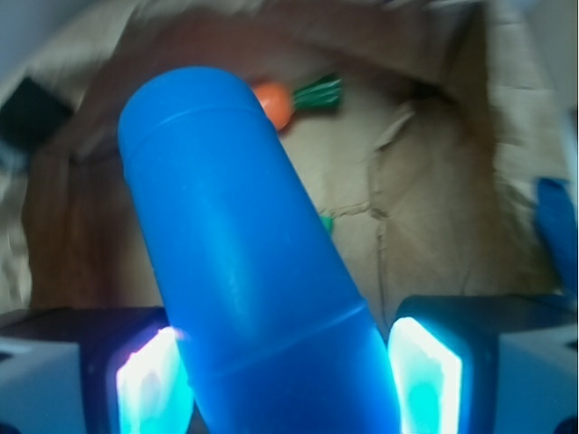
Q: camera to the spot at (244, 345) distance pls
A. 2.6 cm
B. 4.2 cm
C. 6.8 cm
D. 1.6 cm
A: C. 6.8 cm
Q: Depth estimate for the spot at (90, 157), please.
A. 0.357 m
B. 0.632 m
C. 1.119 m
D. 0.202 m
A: D. 0.202 m
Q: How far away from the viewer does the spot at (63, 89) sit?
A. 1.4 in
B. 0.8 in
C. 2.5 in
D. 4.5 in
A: D. 4.5 in
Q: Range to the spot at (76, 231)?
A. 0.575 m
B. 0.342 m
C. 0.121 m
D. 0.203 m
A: D. 0.203 m
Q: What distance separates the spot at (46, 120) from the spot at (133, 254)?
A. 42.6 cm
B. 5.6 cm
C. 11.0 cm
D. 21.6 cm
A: C. 11.0 cm
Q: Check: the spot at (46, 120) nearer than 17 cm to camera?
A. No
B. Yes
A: B. Yes
